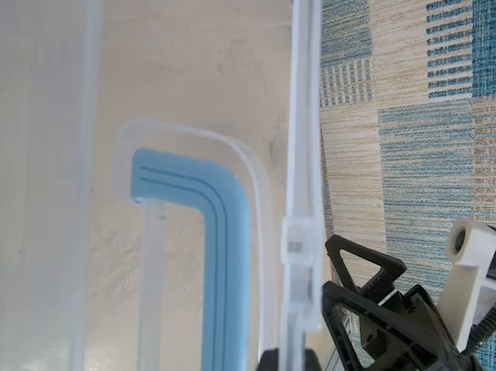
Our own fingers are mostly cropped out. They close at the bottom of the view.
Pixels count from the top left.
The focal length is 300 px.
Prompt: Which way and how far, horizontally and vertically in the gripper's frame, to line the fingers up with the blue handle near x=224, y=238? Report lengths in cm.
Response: The gripper should go 2.4cm to the left and 2.2cm up.

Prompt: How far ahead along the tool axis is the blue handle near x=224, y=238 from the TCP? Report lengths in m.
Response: I'd say 0.036m.

